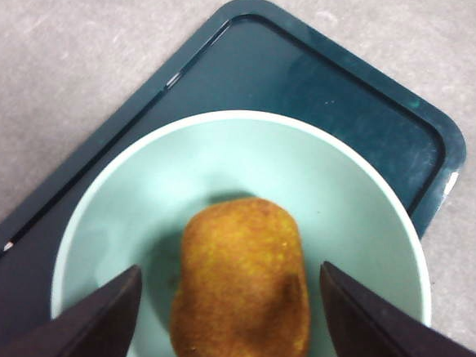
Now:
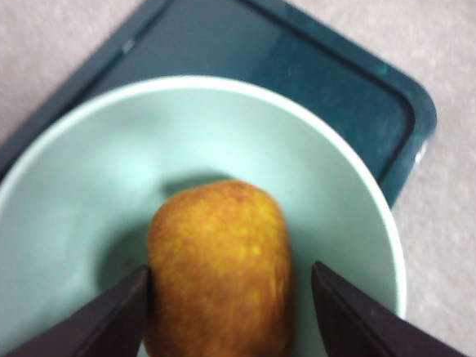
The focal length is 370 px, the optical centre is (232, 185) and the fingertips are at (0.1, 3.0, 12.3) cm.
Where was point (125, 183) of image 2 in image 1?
[166, 196]
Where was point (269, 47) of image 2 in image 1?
[306, 79]
